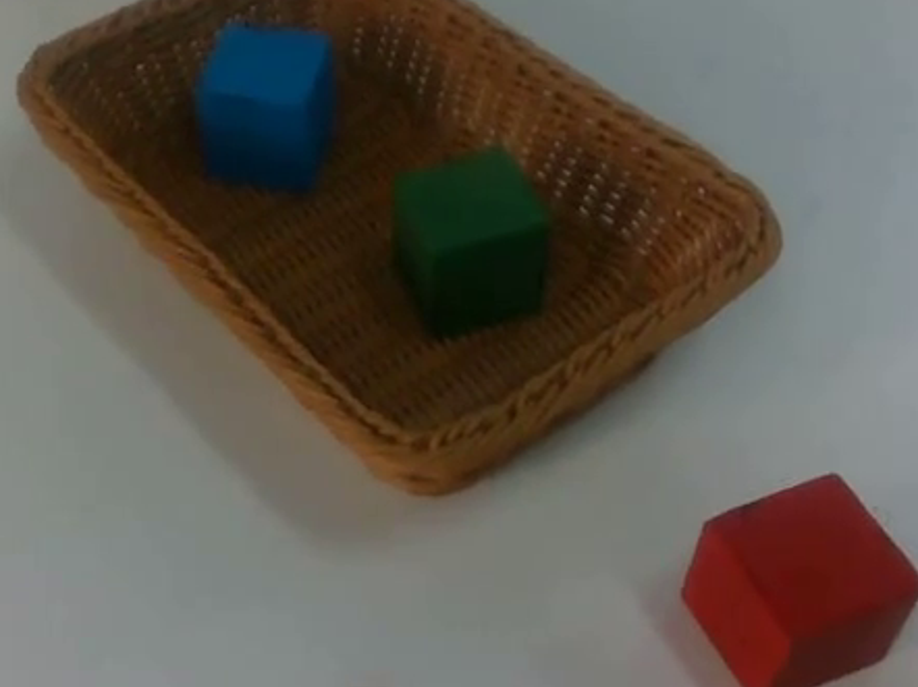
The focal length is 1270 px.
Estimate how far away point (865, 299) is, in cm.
53.7
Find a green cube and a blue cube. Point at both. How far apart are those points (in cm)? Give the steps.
Green cube: at (468, 216), depth: about 49.3 cm
Blue cube: at (268, 77), depth: about 55.2 cm
Gap in the image plane: about 10.5 cm
Depth gap = 55.2 - 49.3 = 5.9 cm
Distance = sqrt(gap in the image plane^2 + depth gap^2) = sqrt(10.5^2 + 5.9^2) = 12.0 cm
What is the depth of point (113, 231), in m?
0.59
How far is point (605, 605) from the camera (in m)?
0.45
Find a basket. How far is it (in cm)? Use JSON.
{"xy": [661, 233], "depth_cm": 52.0}
